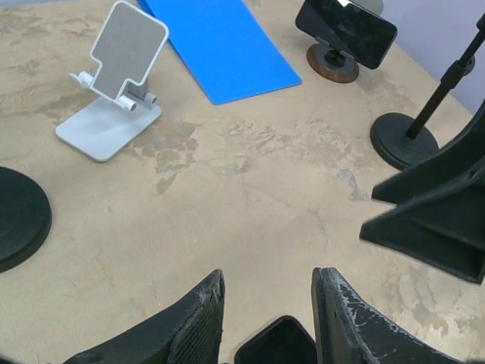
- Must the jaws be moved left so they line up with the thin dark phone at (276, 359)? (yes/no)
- yes
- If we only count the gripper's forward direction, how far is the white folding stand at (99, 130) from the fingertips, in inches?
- 11.6 inches
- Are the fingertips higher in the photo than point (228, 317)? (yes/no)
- yes
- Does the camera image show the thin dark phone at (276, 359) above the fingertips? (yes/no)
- no
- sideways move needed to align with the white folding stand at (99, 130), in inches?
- left: 8.5 inches
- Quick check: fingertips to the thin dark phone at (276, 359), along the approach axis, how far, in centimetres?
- 7.7 centimetres
